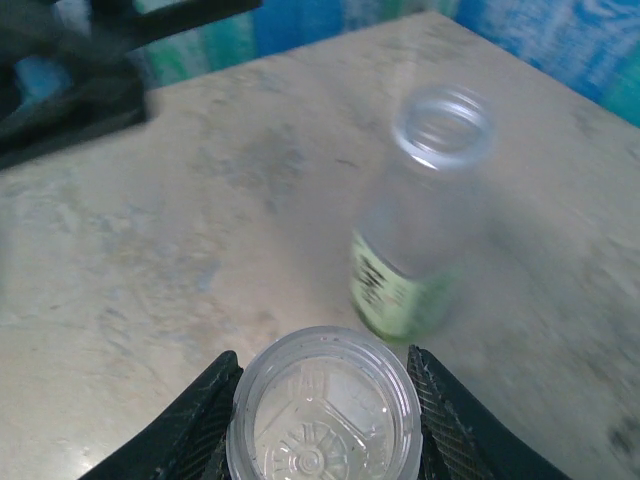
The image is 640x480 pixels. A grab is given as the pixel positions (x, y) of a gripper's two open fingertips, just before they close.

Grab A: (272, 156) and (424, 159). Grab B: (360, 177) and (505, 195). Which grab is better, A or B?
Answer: B

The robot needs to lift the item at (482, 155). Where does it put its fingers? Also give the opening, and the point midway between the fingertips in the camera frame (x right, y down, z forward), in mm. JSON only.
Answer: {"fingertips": [[388, 125], [482, 230]], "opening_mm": 78, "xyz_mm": [52, -31, 185]}

